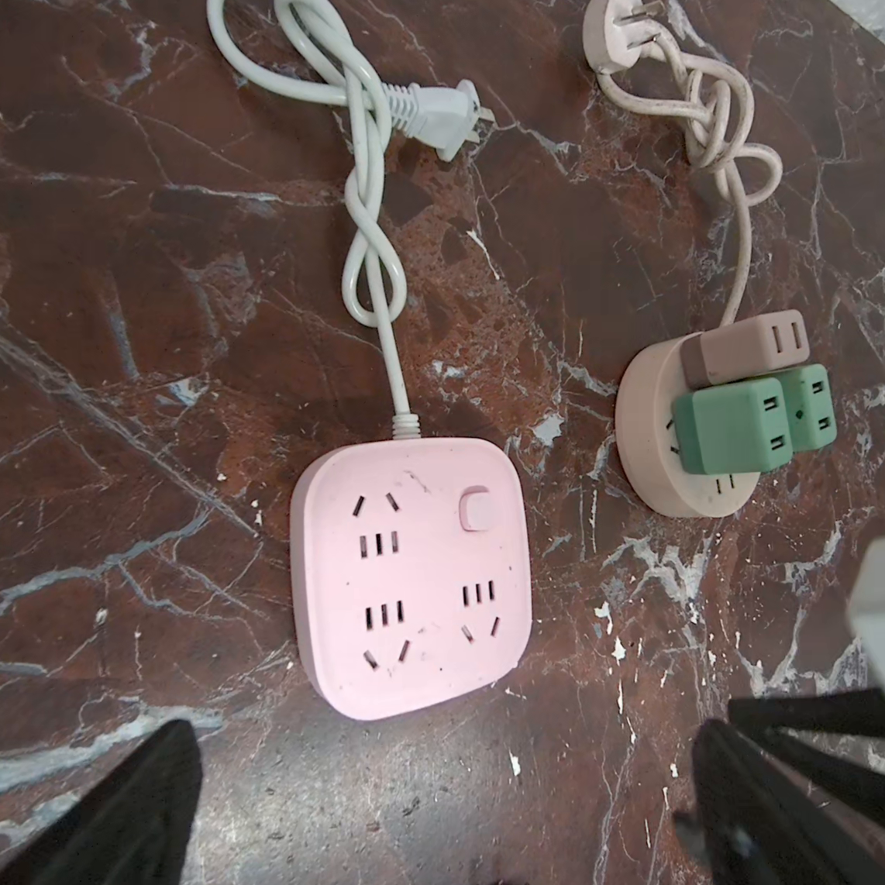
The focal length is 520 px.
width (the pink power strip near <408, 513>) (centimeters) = 10.0
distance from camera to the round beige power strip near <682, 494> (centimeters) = 28.4
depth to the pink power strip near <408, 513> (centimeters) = 20.6
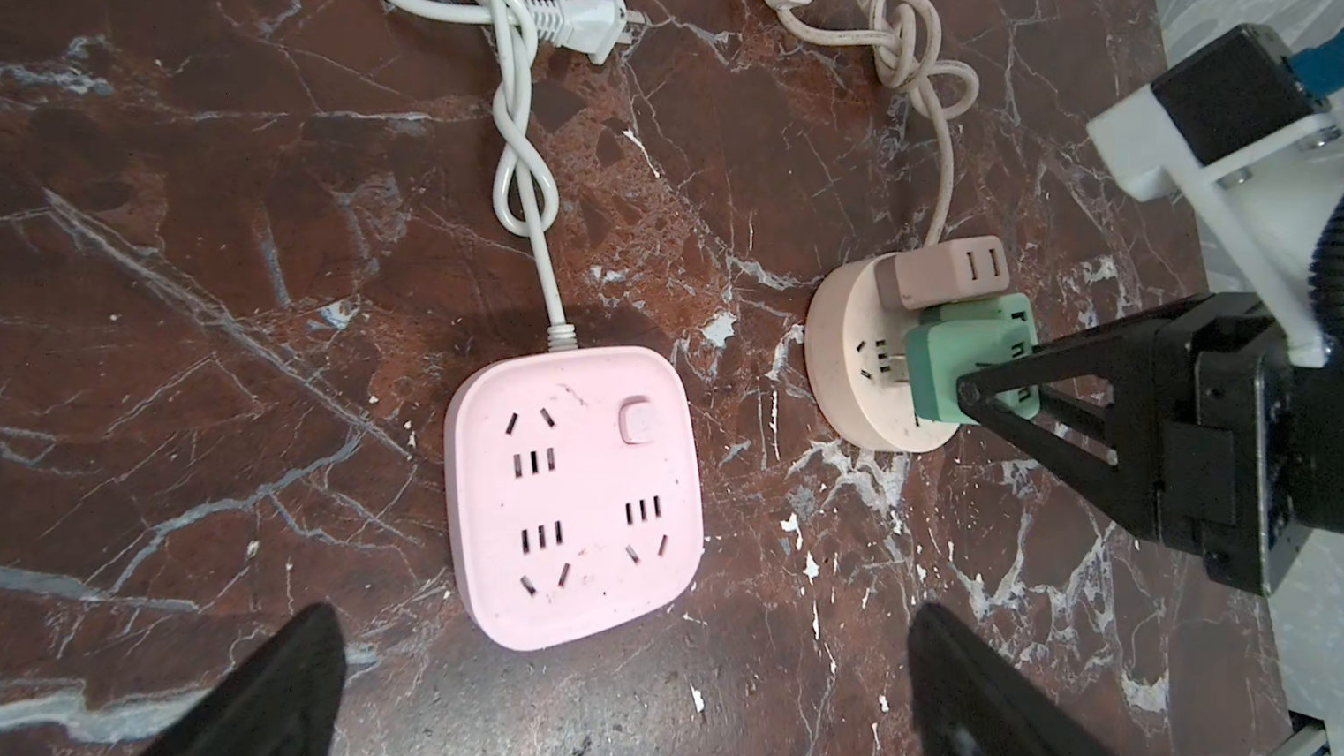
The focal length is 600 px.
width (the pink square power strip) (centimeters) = 10.0
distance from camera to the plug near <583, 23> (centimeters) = 26.1
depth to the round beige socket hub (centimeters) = 30.3
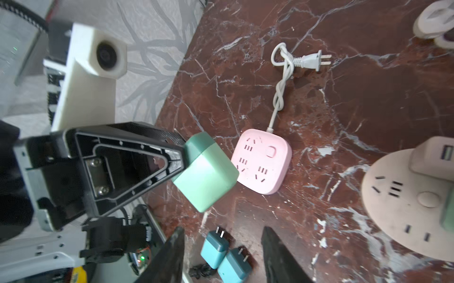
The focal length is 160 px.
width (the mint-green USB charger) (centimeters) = 4.3
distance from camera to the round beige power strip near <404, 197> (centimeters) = 17.0
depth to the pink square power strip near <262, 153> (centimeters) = 27.9
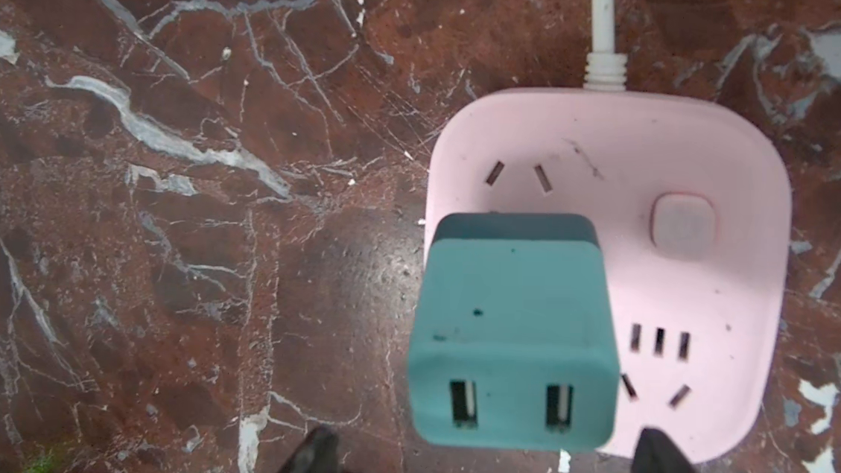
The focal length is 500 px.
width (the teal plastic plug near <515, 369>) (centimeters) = 3.8
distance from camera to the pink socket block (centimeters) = 13.2
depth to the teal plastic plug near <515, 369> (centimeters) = 9.2
